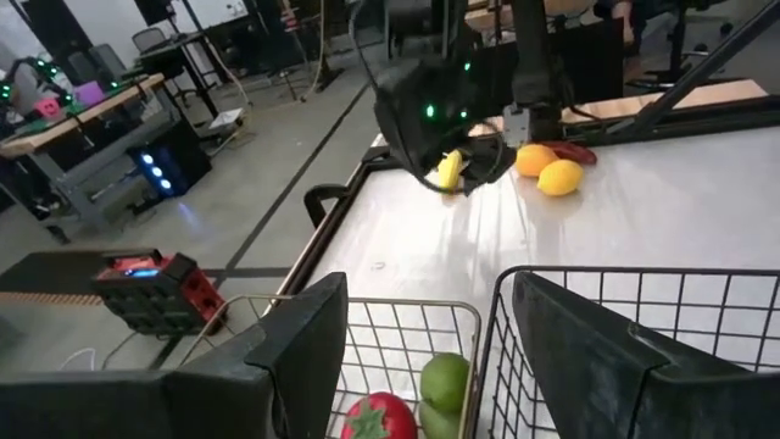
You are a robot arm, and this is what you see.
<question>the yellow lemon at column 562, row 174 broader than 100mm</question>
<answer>no</answer>
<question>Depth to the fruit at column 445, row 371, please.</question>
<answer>345mm</answer>
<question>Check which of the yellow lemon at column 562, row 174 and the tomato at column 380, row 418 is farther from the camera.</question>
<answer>the yellow lemon</answer>
